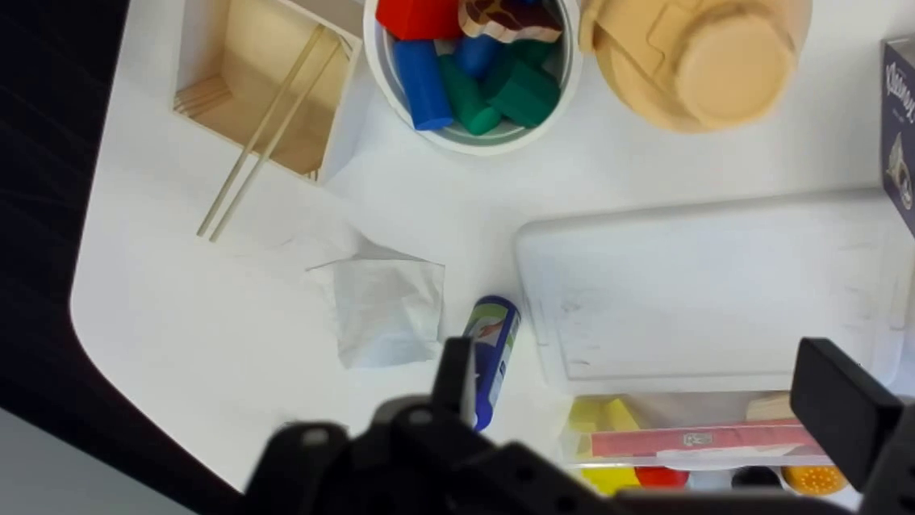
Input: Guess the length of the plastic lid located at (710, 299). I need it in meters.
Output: Roughly 0.325 meters at its longest.
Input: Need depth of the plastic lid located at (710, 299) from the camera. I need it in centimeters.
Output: 53.5 centimeters or so.
